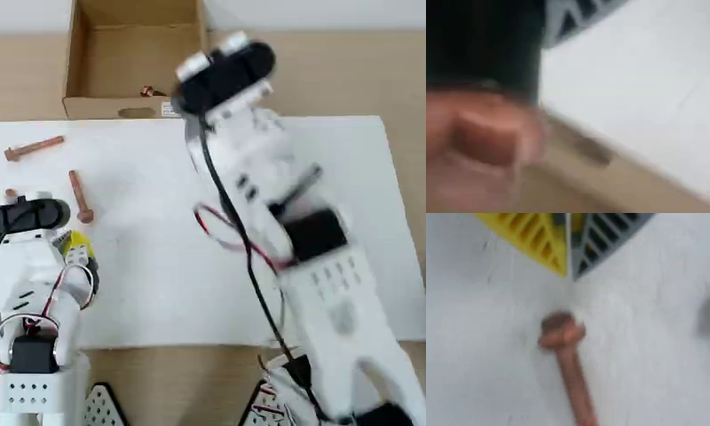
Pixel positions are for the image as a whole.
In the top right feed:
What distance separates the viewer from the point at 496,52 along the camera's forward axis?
10.1 centimetres

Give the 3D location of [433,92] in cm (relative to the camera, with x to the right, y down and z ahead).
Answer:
(-3.3, -0.3, 9.5)

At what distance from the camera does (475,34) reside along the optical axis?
0.331 feet

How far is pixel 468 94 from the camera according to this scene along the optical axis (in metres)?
0.097

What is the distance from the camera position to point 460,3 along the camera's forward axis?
4.12 inches

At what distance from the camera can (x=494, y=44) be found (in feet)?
0.332

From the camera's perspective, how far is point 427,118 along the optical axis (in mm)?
95

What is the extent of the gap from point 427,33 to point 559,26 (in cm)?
4.0

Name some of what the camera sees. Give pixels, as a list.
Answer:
- cardboard box (654, 196)

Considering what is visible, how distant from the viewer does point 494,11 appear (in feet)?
0.341

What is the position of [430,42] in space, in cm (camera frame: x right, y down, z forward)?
(-3.7, -1.7, 10.5)

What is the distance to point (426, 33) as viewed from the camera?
10.7 cm
